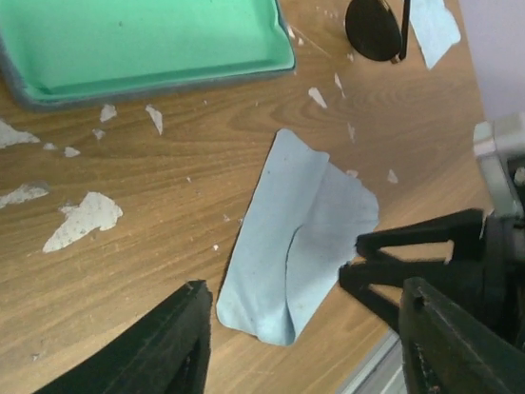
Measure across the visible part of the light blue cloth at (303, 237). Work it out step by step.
Physical size ≈ 13.6 cm
Edge pixels: (262, 341), (332, 165)
Apparent size = √((332 - 262)² + (341 - 165)²) = 189 px
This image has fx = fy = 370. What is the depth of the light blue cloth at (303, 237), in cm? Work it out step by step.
Distance = focal length × physical size / apparent size = 370 × 13.6 / 189 = 26.6 cm
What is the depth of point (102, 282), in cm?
16.5
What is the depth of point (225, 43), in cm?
23.1
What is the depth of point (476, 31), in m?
0.63
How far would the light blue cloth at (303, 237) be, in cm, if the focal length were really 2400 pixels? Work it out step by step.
Distance = focal length × physical size / apparent size = 2400 × 13.6 / 189 = 172.7 cm
